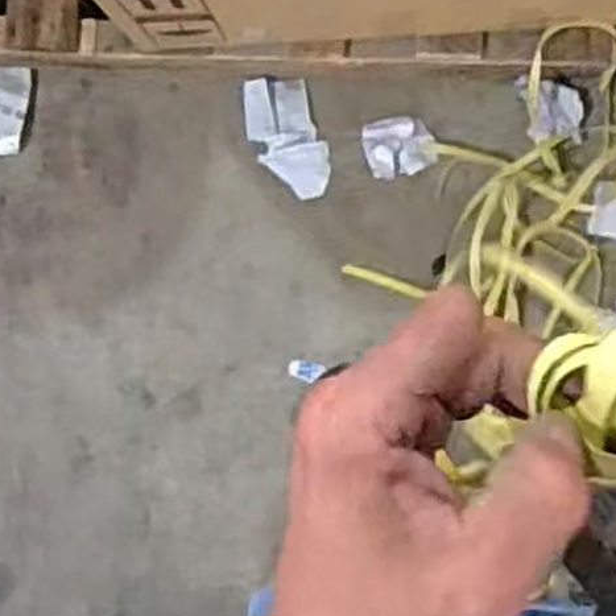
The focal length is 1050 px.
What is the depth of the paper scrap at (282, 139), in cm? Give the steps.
Endpoints: (263, 78), (308, 201)
Actual size ≈ 17.4 cm
Apparent size = √((308 − 263)² + (201 − 78)²) = 131 px
Depth = focal length × actual size ÷ apparent size = 1050 × 17.4 ÷ 131 = 139.5 cm
